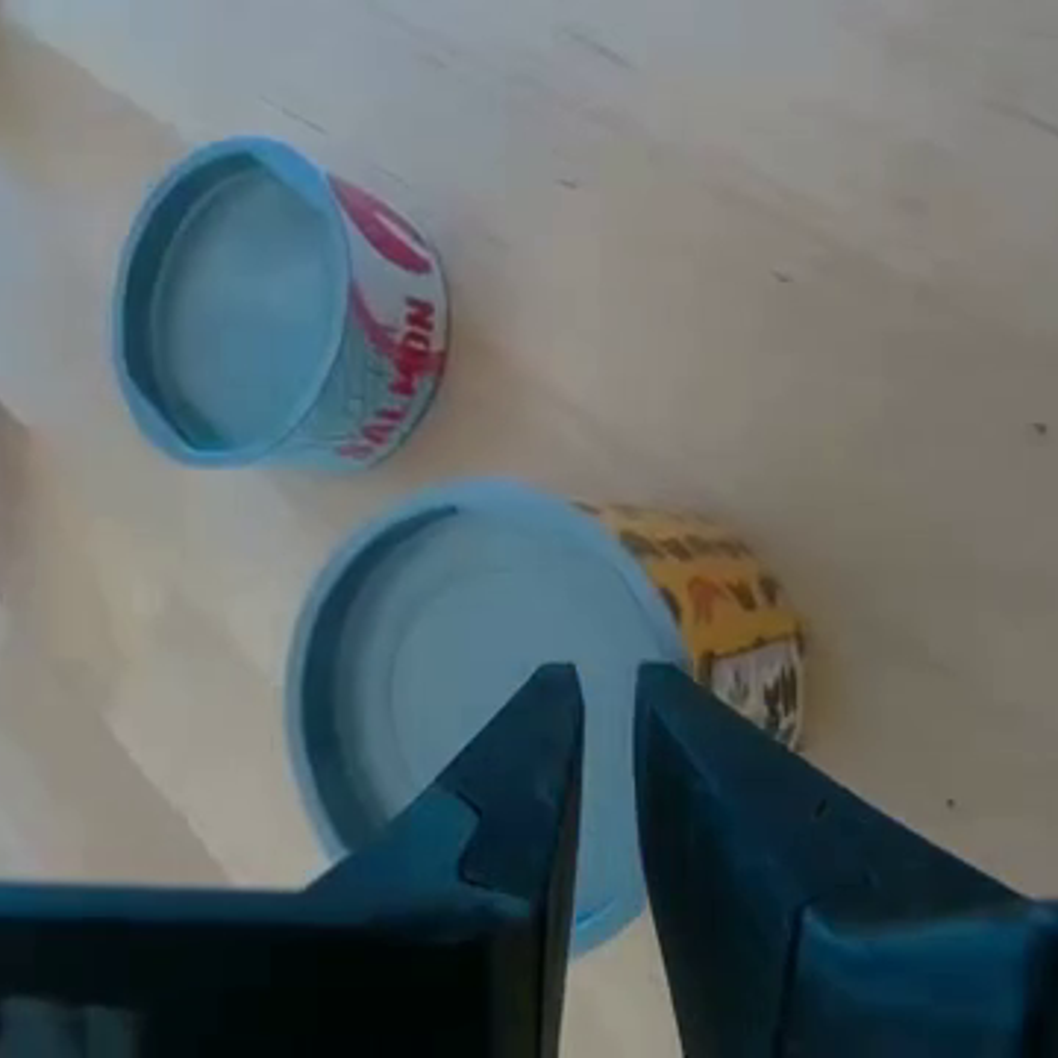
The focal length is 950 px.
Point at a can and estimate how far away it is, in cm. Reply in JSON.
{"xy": [280, 298], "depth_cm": 18.8}
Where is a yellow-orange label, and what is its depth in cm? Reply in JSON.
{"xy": [724, 598], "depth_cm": 13.8}
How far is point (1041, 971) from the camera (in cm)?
3.6
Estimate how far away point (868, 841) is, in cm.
6.4
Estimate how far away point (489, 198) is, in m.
0.195
